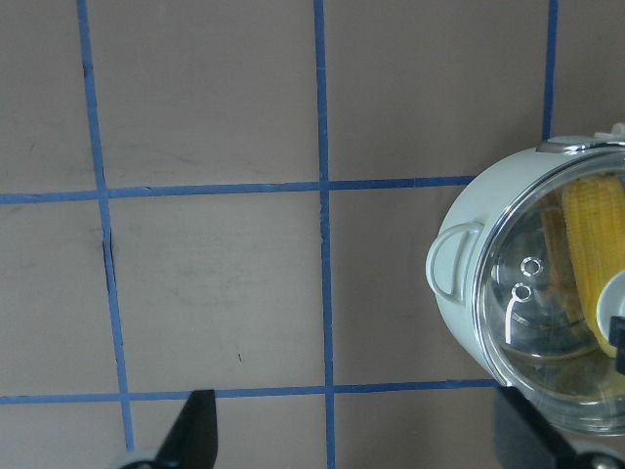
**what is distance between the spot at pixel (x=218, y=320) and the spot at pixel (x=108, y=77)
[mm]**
284

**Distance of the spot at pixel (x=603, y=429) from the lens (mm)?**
399

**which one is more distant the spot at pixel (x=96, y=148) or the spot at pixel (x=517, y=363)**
spot at pixel (x=96, y=148)

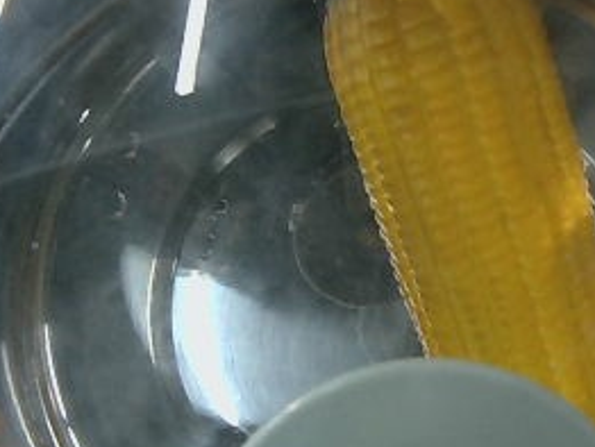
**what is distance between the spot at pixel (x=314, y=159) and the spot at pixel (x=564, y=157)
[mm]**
79

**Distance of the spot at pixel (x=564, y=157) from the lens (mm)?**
223

